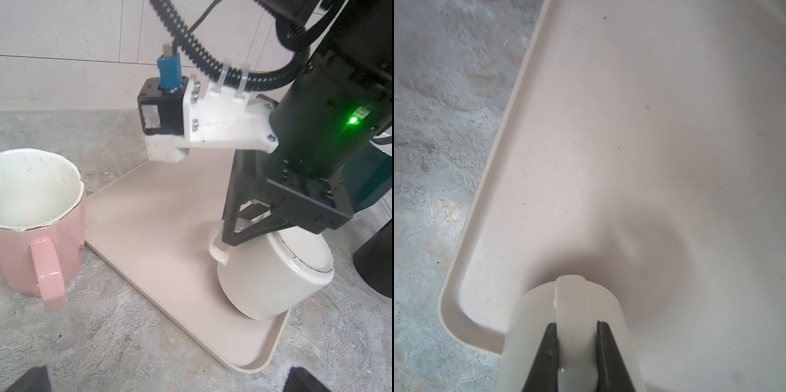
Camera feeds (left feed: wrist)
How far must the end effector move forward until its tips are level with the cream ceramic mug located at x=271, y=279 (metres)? The cream ceramic mug located at x=271, y=279 is 0.12 metres ahead.
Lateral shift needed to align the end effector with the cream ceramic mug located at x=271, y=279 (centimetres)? About 9 centimetres to the right.
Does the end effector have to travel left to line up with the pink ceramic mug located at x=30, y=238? Yep
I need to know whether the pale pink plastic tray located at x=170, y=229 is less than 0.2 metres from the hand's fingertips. Nope
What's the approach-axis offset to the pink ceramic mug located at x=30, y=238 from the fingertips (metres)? The pink ceramic mug located at x=30, y=238 is 0.10 metres ahead.
